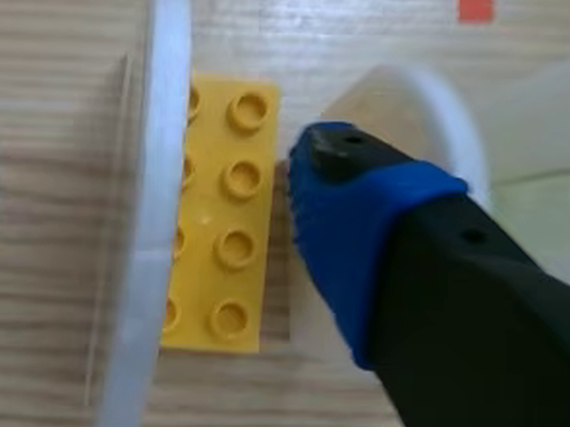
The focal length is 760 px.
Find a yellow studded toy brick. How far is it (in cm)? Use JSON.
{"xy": [217, 290], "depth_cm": 18.4}
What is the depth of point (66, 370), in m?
0.20
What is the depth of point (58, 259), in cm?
20.0
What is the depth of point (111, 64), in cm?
21.1
